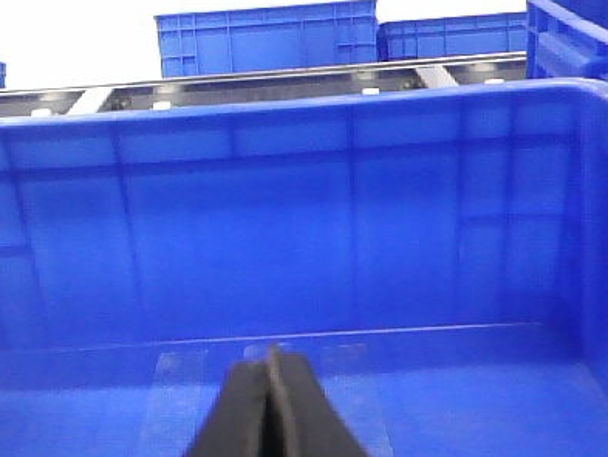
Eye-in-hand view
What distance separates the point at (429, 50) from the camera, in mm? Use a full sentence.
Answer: Along the camera's viewing axis, the point at (429, 50) is 1859 mm out.
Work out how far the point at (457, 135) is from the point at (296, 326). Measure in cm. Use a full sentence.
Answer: The distance of the point at (457, 135) from the point at (296, 326) is about 16.0 cm.
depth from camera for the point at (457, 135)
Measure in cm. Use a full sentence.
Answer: The point at (457, 135) is at a depth of 45.2 cm.
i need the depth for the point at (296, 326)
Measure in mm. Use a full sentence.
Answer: Along the camera's viewing axis, the point at (296, 326) is 503 mm out.
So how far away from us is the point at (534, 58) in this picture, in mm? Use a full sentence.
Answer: Measured from the camera, the point at (534, 58) is 712 mm away.
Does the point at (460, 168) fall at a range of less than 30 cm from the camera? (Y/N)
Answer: N
